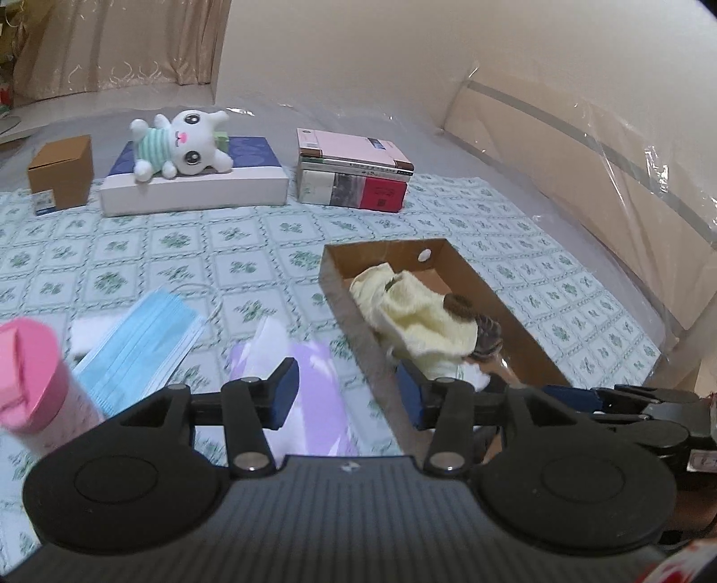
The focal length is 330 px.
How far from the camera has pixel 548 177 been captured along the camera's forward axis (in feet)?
3.872

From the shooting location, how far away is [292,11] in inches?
39.64

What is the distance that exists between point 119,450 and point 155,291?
0.385m

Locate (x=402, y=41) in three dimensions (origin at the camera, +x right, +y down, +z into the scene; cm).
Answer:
(24.8, -113.7, 126.2)

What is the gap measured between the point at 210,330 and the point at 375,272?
0.220 metres

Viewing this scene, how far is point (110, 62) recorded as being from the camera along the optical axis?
1.236 m

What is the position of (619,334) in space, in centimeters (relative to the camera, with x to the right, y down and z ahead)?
(62.6, 11.7, 58.0)

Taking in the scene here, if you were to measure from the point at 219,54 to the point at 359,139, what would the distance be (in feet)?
2.891

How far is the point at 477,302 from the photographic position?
0.471 metres

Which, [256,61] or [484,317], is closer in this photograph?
[484,317]

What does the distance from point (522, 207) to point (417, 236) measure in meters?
0.611

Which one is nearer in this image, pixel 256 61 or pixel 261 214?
pixel 261 214

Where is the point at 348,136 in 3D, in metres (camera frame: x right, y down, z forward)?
(-0.002, -0.342, 0.727)

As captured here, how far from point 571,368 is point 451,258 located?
28.3cm

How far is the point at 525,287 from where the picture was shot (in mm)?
611

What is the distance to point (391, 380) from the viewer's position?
30.7cm

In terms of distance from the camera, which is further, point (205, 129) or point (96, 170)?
point (96, 170)

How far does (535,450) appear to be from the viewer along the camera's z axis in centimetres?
5.7

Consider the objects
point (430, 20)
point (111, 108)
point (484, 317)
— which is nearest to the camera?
point (484, 317)

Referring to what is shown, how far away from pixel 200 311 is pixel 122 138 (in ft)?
2.486

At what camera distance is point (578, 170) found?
1048 millimetres

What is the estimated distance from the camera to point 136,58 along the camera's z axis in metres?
1.320

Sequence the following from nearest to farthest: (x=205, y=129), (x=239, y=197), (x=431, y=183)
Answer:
(x=205, y=129) → (x=239, y=197) → (x=431, y=183)
